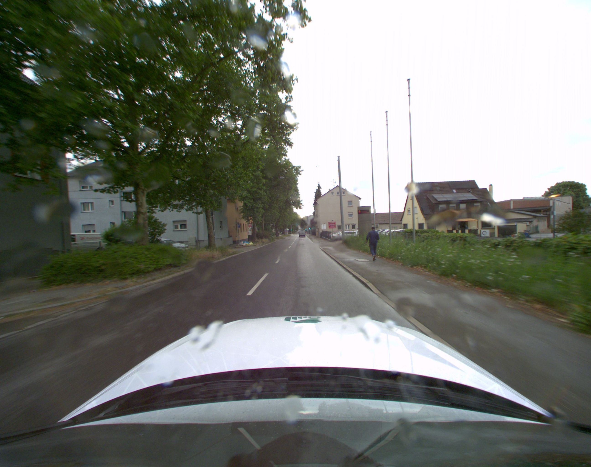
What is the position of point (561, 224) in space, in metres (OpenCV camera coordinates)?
(26.81, -0.81, 22.65)

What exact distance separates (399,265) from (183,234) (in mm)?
24838

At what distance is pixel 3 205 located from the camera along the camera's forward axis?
1081 cm

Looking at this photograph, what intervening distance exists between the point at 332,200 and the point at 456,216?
26.1m

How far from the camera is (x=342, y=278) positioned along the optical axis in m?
7.56

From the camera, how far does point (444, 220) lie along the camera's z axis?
38.2 meters

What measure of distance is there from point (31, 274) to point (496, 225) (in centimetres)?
5188

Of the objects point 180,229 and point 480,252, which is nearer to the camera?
point 480,252

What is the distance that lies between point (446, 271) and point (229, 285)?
652 cm

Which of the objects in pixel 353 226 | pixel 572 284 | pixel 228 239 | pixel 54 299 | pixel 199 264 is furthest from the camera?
pixel 353 226

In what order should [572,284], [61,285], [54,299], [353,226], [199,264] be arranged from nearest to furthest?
[572,284], [54,299], [61,285], [199,264], [353,226]

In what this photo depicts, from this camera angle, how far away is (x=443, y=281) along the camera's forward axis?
6.04 m

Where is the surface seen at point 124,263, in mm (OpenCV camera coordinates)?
(-5641, 985, 7135)

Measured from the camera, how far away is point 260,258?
1388 centimetres

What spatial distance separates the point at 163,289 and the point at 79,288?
7.59ft

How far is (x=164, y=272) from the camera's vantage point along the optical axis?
8.31 meters

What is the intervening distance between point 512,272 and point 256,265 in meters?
9.04

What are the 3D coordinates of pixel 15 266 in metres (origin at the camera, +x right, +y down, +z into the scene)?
(-11.74, 1.41, 9.14)

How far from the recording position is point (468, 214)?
37991 millimetres

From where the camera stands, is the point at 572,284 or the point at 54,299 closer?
the point at 572,284

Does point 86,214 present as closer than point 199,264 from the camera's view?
No

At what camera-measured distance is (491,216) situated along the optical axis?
38.1 m

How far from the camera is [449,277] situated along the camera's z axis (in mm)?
6363
